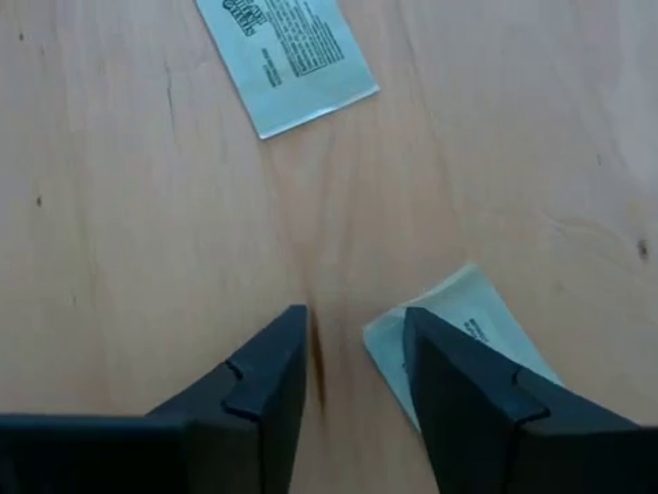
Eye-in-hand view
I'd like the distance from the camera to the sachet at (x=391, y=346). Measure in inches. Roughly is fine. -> It's roughly 4 in from the lens.
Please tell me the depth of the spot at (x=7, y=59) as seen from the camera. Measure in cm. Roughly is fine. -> Approximately 10 cm.
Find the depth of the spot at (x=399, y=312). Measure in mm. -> Close to 99 mm.
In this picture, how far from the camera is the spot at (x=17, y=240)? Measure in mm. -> Maybe 93 mm.
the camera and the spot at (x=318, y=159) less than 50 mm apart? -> nope
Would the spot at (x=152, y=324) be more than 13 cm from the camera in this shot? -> nope
